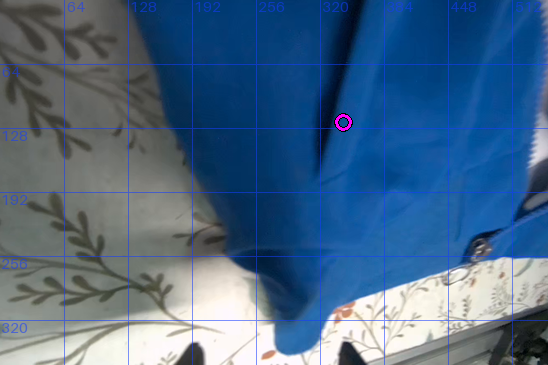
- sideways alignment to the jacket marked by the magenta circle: right by 2 cm
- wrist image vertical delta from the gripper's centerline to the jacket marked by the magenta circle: up by 7 cm
